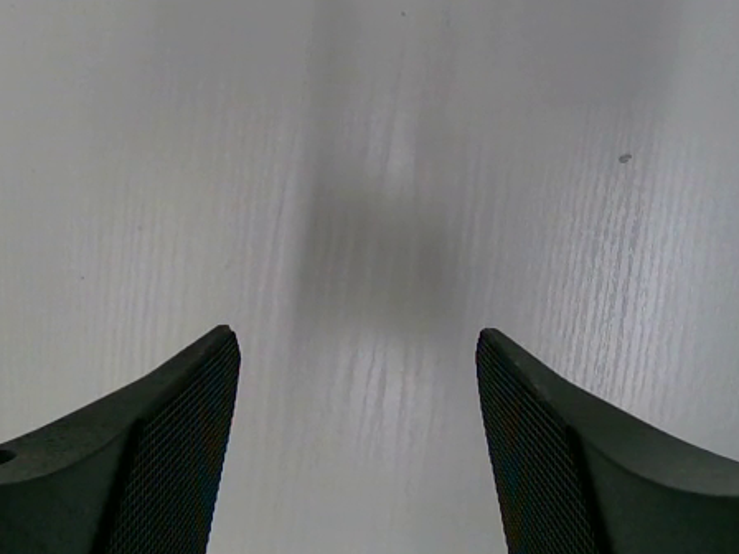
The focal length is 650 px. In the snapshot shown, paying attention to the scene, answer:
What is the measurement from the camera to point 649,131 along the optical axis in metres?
0.200

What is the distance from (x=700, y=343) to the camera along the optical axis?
0.210m

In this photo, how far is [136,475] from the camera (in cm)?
8.4

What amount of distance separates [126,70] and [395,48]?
0.092 meters

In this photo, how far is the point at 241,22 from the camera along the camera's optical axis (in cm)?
20.9

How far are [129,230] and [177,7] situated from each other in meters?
0.078

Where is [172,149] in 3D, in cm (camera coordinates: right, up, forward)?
(-6.8, 4.4, 22.0)

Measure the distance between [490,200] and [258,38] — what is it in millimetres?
93

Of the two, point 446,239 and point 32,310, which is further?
point 32,310

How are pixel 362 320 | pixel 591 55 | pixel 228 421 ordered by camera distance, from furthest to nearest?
1. pixel 362 320
2. pixel 591 55
3. pixel 228 421

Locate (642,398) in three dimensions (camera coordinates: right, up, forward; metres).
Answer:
(0.091, -0.040, 0.216)

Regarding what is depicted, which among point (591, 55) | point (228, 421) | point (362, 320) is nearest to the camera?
point (228, 421)

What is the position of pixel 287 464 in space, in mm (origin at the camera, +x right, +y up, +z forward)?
(-30, -68, 237)

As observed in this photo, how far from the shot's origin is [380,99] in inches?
8.21

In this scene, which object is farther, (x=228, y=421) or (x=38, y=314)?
(x=38, y=314)

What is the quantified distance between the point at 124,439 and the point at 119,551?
0.013 metres

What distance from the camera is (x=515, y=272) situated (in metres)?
0.213

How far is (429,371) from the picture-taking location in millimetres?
224

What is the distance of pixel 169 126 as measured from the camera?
8.61 inches

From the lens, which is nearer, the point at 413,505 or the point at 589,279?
the point at 589,279

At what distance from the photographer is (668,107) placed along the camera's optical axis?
7.80 inches

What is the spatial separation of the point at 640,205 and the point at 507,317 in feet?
0.182

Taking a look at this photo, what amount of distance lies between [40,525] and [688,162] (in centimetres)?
20.0
